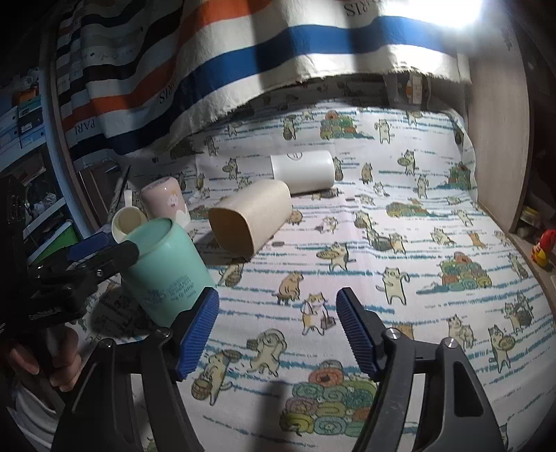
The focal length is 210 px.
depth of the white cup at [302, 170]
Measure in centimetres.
35.8cm
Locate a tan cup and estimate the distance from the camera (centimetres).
[250, 216], 23.8cm
